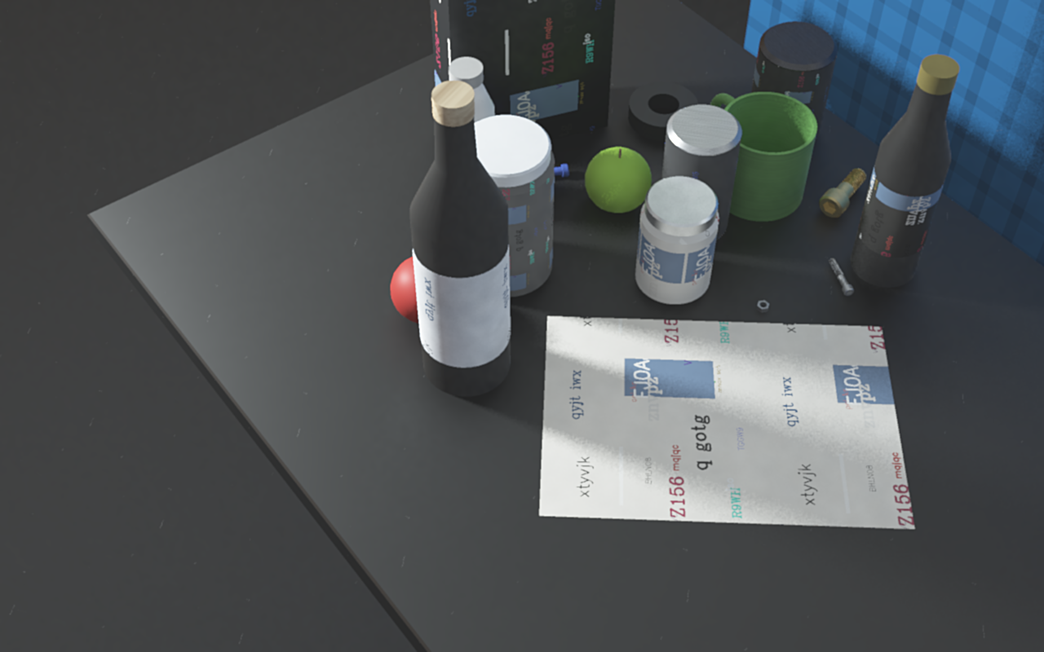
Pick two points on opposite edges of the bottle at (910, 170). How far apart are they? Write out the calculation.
True span ~ 5.9 cm
Opposite edges: (876, 160), (944, 180)
Span in the image = sqrt((944 - 876)**2 + (180 - 160)**2) = 71 px
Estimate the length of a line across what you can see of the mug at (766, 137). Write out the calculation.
True span ~ 12.1 cm
Opposite edges: (759, 92), (781, 218)
Span in the image = sqrt((781 - 759)**2 + (218 - 92)**2) = 128 px
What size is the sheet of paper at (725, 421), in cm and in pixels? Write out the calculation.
True span ~ 29.6 cm
Opposite edges: (543, 415), (897, 427)
Span in the image = sqrt((897 - 543)**2 + (427 - 415)**2) = 354 px
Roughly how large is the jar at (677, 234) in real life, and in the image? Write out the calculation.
True span ~ 11.4 cm
Opposite edges: (671, 303), (683, 177)
Span in the image = sqrt((683 - 671)**2 + (303 - 177)**2) = 127 px
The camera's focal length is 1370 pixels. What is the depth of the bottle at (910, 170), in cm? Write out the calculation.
Depth = focal length * true span / span in the image = 1370 * 5.9 / 71 = 113.8 cm
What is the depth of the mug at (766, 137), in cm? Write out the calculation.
Depth = focal length * true span / span in the image = 1370 * 12.1 / 128 = 129.5 cm
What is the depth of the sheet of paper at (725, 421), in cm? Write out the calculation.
Depth = focal length * true span / span in the image = 1370 * 29.6 / 354 = 114.6 cm
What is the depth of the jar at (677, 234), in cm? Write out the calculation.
Depth = focal length * true span / span in the image = 1370 * 11.4 / 127 = 123.0 cm
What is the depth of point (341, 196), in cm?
133.2
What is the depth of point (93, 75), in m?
2.793
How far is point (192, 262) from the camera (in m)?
1.275
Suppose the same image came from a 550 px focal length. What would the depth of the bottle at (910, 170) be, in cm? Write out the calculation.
Depth = focal length * true span / span in the image = 550 * 5.9 / 71 = 45.7 cm
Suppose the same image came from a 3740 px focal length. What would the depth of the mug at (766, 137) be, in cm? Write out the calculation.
Depth = focal length * true span / span in the image = 3740 * 12.1 / 128 = 353.5 cm
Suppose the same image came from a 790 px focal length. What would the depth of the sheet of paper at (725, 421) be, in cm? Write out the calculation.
Depth = focal length * true span / span in the image = 790 * 29.6 / 354 = 66.1 cm
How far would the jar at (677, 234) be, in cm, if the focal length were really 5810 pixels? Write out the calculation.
Depth = focal length * true span / span in the image = 5810 * 11.4 / 127 = 521.5 cm
